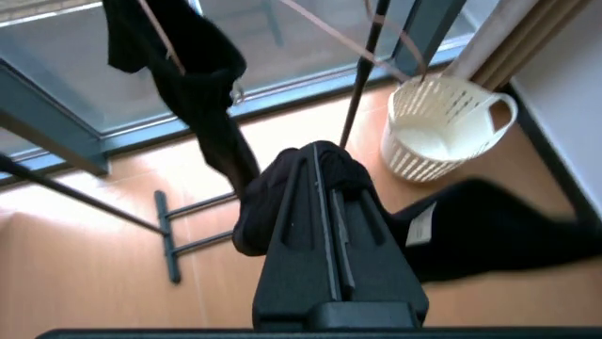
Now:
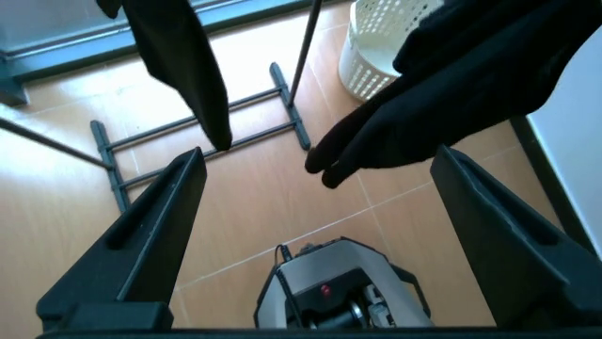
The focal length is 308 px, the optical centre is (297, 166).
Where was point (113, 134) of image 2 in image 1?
[172, 203]
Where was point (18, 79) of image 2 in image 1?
[106, 154]
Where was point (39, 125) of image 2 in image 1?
[114, 192]
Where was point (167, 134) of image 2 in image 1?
[218, 204]
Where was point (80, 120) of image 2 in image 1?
[147, 189]
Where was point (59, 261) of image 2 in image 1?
[111, 319]
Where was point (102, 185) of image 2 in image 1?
[156, 250]
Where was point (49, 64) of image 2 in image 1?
[130, 142]
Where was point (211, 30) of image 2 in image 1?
[264, 113]
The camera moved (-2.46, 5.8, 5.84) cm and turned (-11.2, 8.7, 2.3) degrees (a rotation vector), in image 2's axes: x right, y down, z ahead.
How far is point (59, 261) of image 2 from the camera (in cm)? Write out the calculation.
In image 1: (111, 319)
Lens distortion: small
With the camera's turn undone = (111, 319) rotated by (11.2, -8.7, -2.3) degrees = (65, 270)
Shift in y = 270 - 261 = 9 px, too small to triangulate
Depth ≈ 111.1 cm
